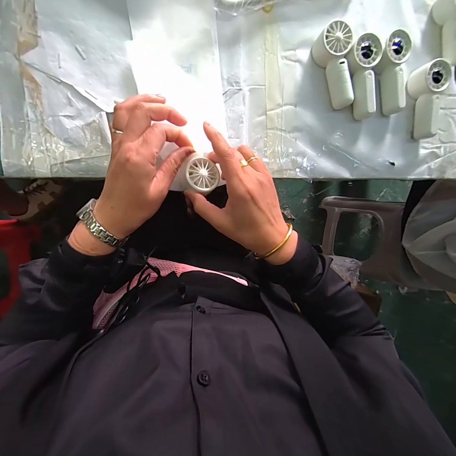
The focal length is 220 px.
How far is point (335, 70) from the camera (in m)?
0.32
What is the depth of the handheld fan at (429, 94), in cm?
36.1
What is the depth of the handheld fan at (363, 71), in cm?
34.3
